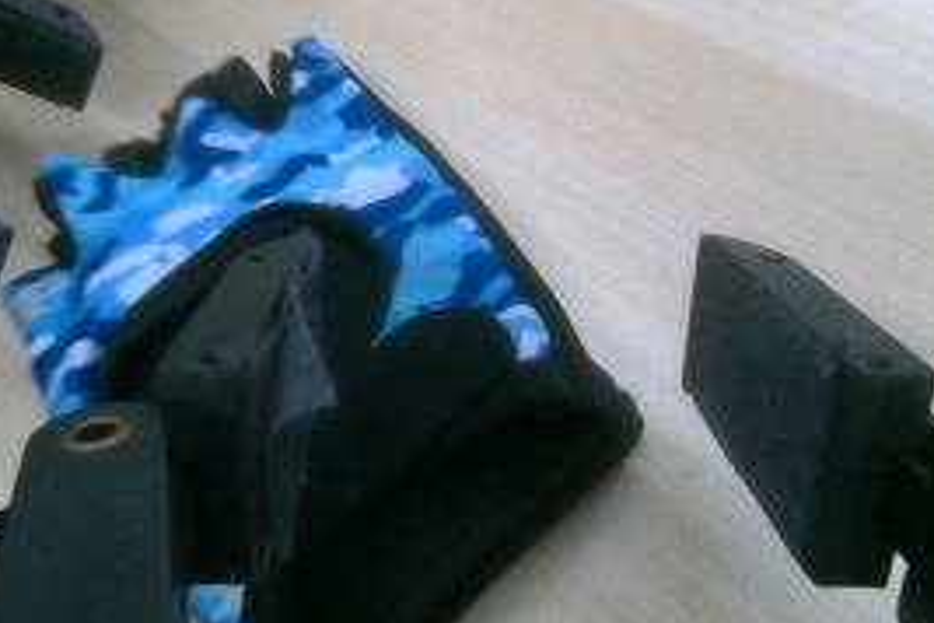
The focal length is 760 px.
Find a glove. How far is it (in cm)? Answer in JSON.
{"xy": [435, 421], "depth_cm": 12.0}
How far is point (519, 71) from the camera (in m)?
0.18
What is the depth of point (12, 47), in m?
0.17
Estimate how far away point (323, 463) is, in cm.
11.4
